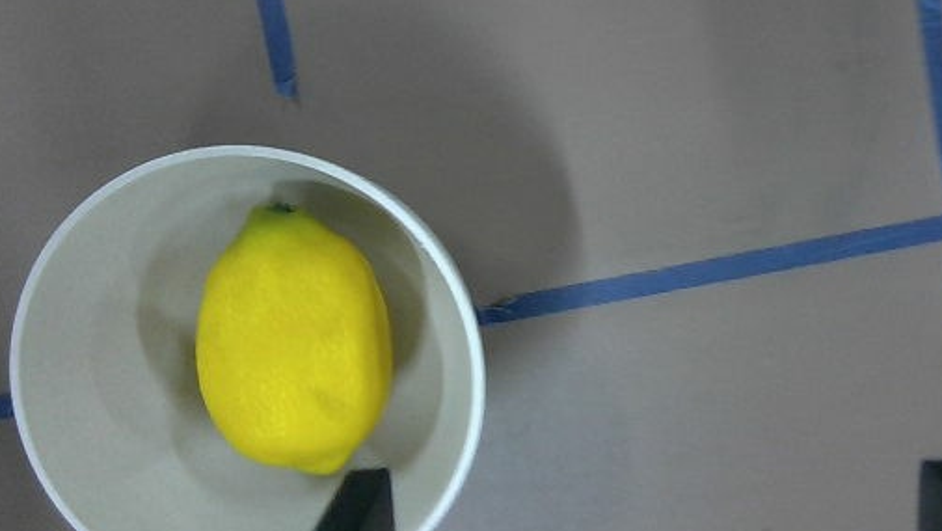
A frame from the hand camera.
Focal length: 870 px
| L/R of the lemon w.r.t. gripper | Left |
| fingertip-to-bowl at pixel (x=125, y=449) distance | 23 cm |
| TCP advance needed to reach the lemon | 12 cm |
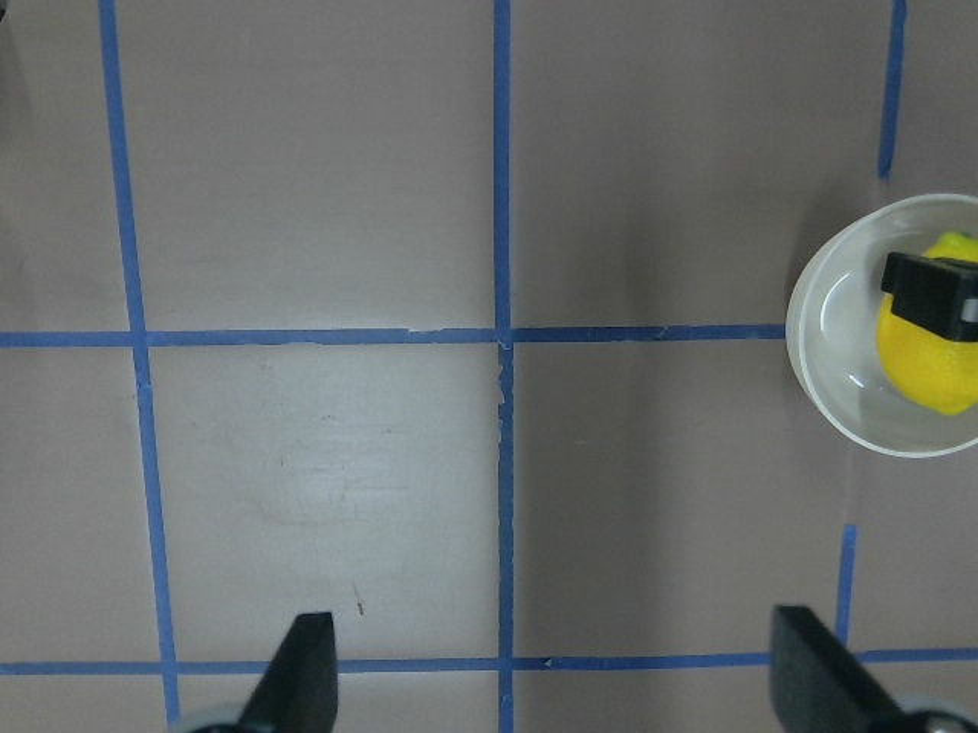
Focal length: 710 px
| L/R of the bowl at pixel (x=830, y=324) w.r.t. gripper | Right |
| fingertip-to-lemon distance | 35 cm |
| TCP advance needed to reach the bowl | 31 cm |
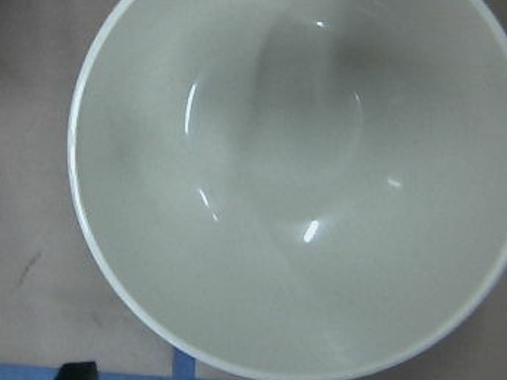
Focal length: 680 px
| fingertip-to-bowl at pixel (x=300, y=128) distance | 14 cm |
